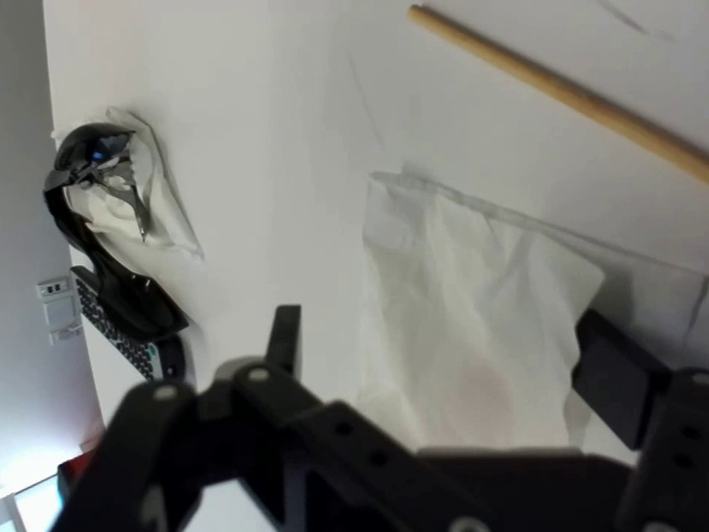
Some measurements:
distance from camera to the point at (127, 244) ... 43.3 cm.
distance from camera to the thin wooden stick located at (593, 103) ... 14.5 cm.
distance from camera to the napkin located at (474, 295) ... 18.2 cm.
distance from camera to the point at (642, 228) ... 14.6 cm.
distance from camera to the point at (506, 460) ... 9.5 cm.
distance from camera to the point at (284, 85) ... 23.6 cm.
